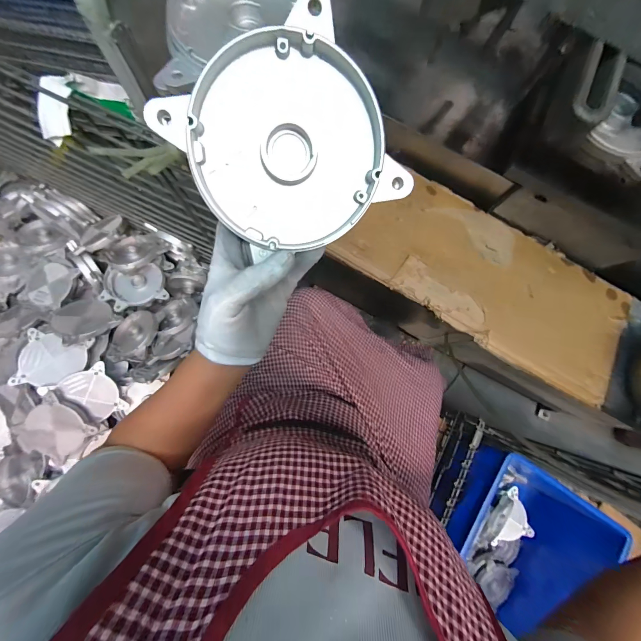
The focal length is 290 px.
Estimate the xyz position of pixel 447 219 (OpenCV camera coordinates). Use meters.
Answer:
(0.210, -0.167, 0.486)

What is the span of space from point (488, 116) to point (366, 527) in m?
0.59

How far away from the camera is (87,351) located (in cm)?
79.3

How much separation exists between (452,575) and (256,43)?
1.345 ft

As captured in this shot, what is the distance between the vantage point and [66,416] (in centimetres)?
72.7

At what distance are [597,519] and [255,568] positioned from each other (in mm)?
1179

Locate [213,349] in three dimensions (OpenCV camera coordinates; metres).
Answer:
(-0.087, 0.023, 0.239)

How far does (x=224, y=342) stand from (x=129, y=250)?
2.755 feet

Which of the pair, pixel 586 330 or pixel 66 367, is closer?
pixel 586 330

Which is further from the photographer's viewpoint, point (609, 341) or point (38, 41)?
point (38, 41)

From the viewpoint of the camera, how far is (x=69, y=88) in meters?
0.37

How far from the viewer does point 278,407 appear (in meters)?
0.45

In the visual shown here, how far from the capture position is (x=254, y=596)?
16.6cm

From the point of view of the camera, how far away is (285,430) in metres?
0.41

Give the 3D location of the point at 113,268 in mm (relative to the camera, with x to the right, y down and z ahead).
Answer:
(-605, -151, 858)

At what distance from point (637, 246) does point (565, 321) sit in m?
0.14

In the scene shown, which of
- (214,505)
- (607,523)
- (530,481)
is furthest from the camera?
(530,481)

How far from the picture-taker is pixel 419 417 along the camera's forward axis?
1.892 ft

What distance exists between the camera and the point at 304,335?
0.54 metres

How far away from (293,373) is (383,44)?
1.793ft

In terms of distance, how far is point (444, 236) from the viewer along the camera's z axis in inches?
19.03

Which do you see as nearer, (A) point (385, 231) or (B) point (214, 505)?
(B) point (214, 505)

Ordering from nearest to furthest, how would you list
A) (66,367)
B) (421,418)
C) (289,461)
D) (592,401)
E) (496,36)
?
(289,461) < (496,36) < (592,401) < (421,418) < (66,367)
